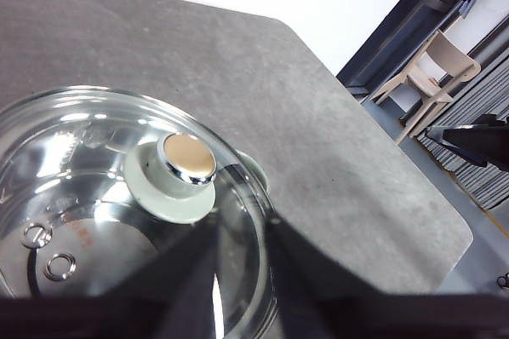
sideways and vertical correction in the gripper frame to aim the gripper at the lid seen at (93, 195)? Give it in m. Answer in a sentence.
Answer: The sideways and vertical offset from the gripper's axis to the lid seen at (93, 195) is 0.12 metres to the left and 0.08 metres down.
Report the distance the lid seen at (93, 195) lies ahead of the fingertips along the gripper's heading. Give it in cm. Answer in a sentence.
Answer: Moving straight along its axis, the tool tip reaches the level of the lid seen at (93, 195) after 17 centimetres.
